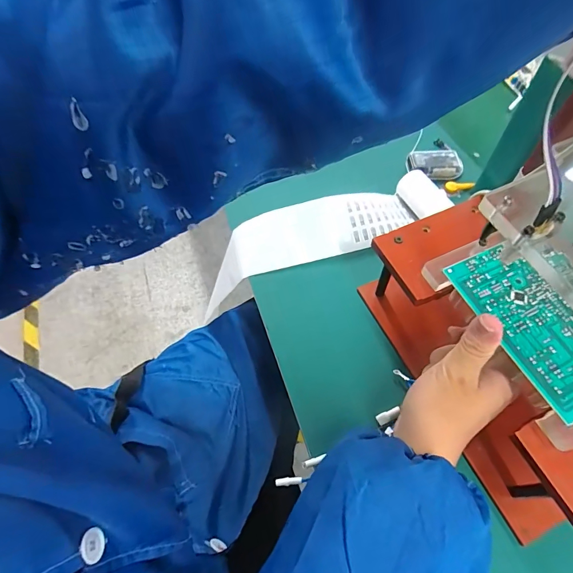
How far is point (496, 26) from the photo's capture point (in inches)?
3.73

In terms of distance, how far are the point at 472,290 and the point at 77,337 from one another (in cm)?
128.1

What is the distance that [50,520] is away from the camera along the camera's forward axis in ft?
0.65

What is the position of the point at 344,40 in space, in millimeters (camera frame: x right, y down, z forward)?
(17, -71, 106)

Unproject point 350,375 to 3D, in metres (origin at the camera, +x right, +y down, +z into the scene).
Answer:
(0.067, 0.094, 0.378)

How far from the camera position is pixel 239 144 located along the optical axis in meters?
0.14

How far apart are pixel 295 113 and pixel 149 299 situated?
1.27 m

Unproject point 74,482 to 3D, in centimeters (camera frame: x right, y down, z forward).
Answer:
(-12.4, 11.5, 22.2)

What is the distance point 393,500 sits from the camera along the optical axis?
0.688ft

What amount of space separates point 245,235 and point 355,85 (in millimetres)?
344

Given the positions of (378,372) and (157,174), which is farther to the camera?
(378,372)

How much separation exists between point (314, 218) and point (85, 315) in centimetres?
108.3

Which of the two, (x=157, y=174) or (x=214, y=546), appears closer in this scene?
(x=157, y=174)

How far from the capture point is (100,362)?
1160 mm

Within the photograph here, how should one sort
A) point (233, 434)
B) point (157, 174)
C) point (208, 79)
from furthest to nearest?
1. point (233, 434)
2. point (157, 174)
3. point (208, 79)

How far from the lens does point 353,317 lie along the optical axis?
0.40 m

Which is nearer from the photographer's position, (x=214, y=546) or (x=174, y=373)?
(x=214, y=546)

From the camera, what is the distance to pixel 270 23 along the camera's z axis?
0.10 metres

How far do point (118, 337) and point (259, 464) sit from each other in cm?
90.7

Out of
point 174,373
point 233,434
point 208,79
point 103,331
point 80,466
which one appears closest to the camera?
point 208,79

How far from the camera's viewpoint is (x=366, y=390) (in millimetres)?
368

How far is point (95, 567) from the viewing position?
0.778 ft

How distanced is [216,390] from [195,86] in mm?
448
